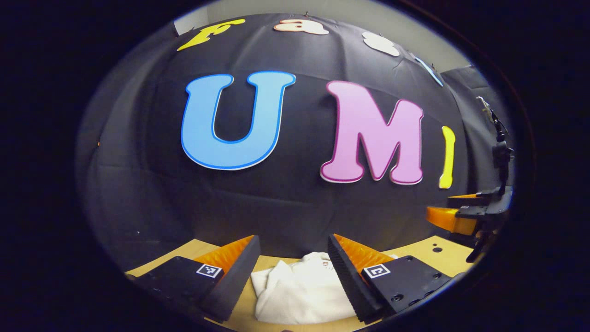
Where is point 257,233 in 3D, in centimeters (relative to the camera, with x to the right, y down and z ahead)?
(-10.7, 20.8, 37.8)

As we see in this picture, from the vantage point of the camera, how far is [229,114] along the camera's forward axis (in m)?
0.315

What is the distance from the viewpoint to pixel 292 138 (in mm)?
330

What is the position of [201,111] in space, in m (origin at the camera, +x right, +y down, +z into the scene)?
(-0.250, -0.178, 0.310)

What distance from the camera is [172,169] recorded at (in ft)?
1.089

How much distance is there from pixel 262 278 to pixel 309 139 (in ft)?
1.525

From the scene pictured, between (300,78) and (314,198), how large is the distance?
0.354 m

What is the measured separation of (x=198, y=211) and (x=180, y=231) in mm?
170

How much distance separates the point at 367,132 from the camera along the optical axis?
1.066 ft

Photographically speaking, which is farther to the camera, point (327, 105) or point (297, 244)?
point (297, 244)

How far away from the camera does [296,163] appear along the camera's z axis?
0.341 m

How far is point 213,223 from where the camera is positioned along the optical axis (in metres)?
0.373

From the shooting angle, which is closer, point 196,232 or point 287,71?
point 287,71

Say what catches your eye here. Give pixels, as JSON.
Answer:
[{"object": "wooden counter", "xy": [417, 251]}, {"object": "shirt", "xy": [302, 295]}]

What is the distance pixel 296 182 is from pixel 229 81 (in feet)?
1.194

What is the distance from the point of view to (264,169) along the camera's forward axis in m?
0.342

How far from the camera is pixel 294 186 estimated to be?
0.351 m
